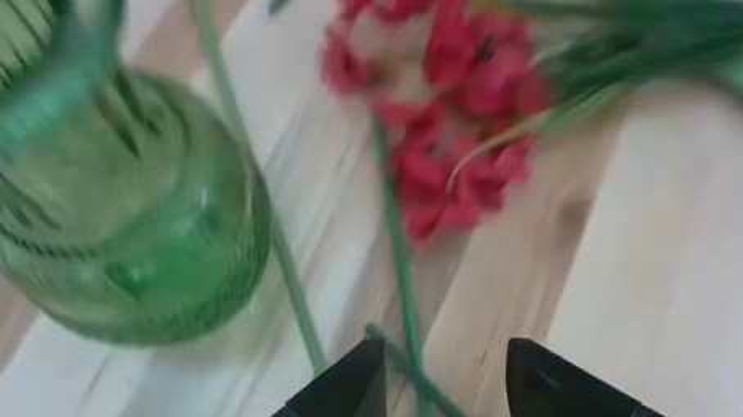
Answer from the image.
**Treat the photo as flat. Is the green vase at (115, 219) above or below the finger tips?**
above

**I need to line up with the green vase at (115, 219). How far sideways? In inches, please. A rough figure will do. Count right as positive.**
-3

